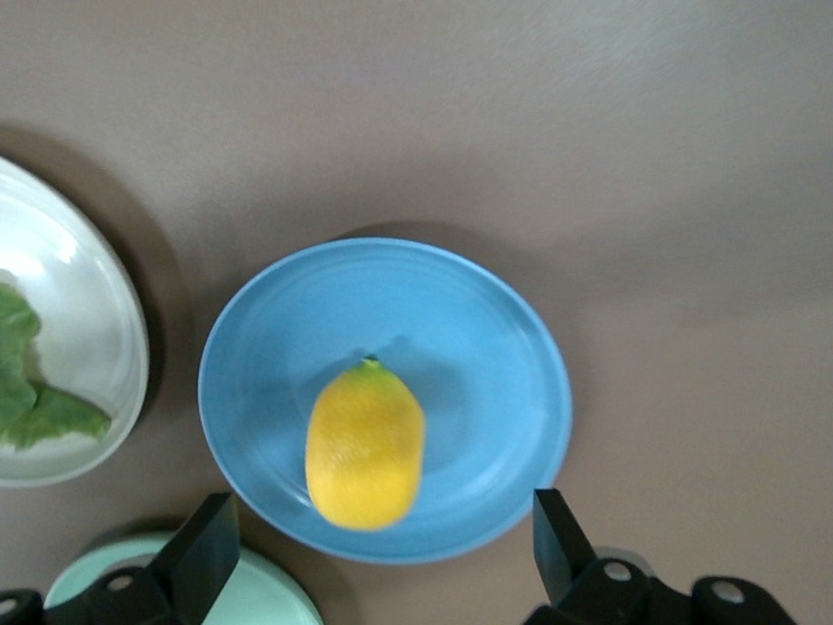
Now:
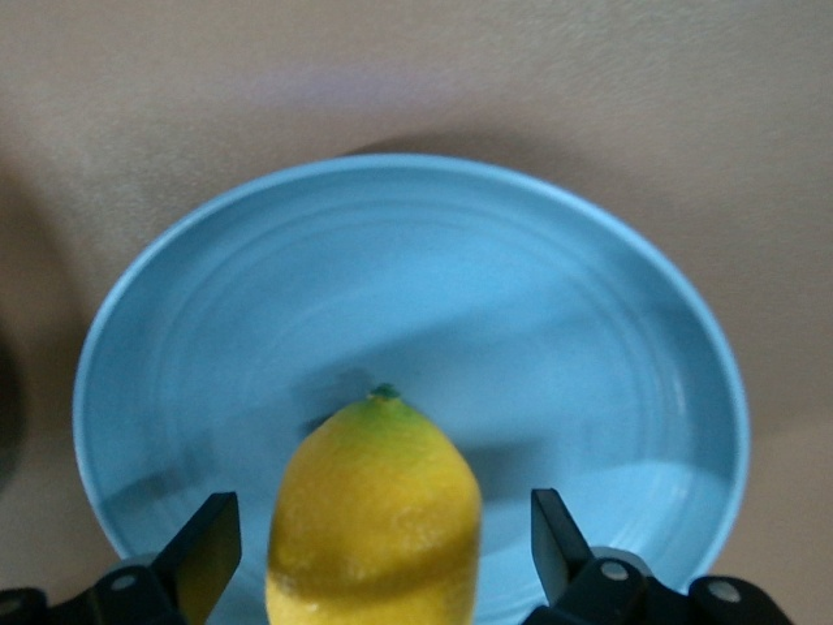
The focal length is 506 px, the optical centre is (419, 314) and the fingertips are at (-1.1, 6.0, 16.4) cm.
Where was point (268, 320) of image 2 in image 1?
[308, 319]
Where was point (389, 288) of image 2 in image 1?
[374, 302]
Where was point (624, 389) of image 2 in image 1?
[502, 355]
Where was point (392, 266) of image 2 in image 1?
[376, 291]
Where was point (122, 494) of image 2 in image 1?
[222, 426]
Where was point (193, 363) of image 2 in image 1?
[265, 345]
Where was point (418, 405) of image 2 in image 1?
[390, 369]
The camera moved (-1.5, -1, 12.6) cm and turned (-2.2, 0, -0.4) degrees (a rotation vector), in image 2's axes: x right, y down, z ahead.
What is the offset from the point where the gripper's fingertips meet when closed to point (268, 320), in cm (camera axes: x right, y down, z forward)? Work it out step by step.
Same point in image 1: (308, 319)
Lens distortion: small
Corrected for the turn = (308, 319) rotated by (2.2, 0, 0.4) degrees = (308, 299)
Disparity in x = 308 - 268 = 40 px
Pixels from centre = 308 - 419 = -111 px
Depth = (focal length * move right - pixels from centre * move ahead) / disparity = (506 * (-1.5) - (-111) * 12.6) / 40 = (-759 - (-1398.6)) / 40 = 639.6 / 40 = 16.0 cm
Right of the camera = (x - centre x) * depth / focal length = (268 - 419) * 16.0 / 506 = -4.8 cm
Down from the camera = (y - centre y) * depth / focal length = (320 - 314) * 16.0 / 506 = 0.2 cm
Offset = (right, down, depth) - fingertips = (-4.8, 0.2, 16.0) - (-1.1, 6.0, 16.4) = (-3.7, -5.8, -0.4) cm
Between the fingers? no
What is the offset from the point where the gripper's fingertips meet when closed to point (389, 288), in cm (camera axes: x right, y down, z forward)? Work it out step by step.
Same point in image 1: (374, 302)
Lens distortion: small, but the point shifts too little to triangulate reliably
Estimated depth: about 14.9 cm
Right of the camera = (x - centre x) * depth / focal length = (389 - 419) * 14.9 / 506 = -0.9 cm
Down from the camera = (y - centre y) * depth / focal length = (288 - 314) * 14.9 / 506 = -0.8 cm
Offset = (right, down, depth) - fingertips = (-0.9, -0.8, 14.9) - (-1.1, 6.0, 16.4) = (0.2, -6.8, -1.5) cm
Between the fingers? no
